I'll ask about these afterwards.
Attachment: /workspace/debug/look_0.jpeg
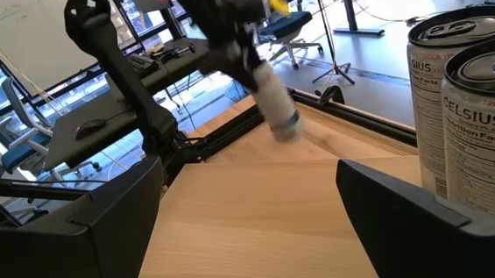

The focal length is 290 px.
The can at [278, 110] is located 418 millimeters from the end effector's fingertips.
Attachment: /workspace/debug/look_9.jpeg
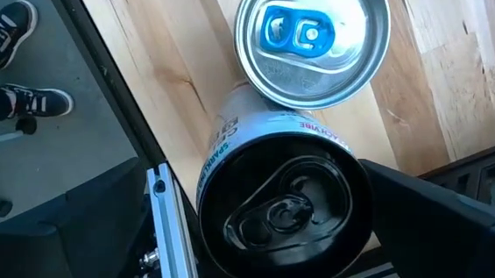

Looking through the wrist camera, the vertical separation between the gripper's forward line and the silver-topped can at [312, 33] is 49 millimeters up.
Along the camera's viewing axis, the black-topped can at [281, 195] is 87 millimeters out.
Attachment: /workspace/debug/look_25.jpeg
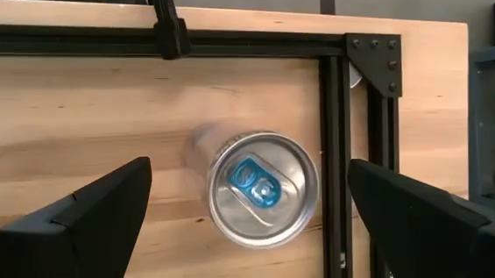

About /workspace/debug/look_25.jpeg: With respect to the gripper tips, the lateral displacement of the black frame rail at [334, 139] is 87 millimeters to the right.
